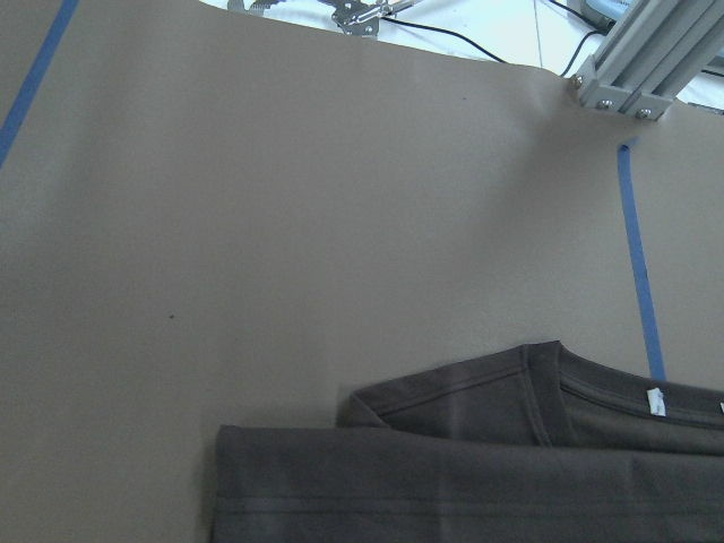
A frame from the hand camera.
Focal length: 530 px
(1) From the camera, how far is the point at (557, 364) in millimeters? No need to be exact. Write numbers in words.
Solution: three hundred five millimetres
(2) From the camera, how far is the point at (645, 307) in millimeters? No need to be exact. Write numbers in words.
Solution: three hundred thirty-four millimetres
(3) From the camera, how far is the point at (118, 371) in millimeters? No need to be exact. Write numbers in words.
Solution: two hundred sixty millimetres
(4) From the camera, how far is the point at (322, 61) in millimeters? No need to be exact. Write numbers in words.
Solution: three hundred seventy-three millimetres
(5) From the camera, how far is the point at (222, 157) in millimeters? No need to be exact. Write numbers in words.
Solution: three hundred twenty-four millimetres
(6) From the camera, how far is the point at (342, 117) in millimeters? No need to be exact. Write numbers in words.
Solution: three hundred fifty-five millimetres
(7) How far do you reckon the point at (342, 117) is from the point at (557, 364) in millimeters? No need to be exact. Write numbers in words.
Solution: two hundred nine millimetres
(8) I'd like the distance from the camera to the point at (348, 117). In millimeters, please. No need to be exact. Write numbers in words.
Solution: three hundred fifty-six millimetres
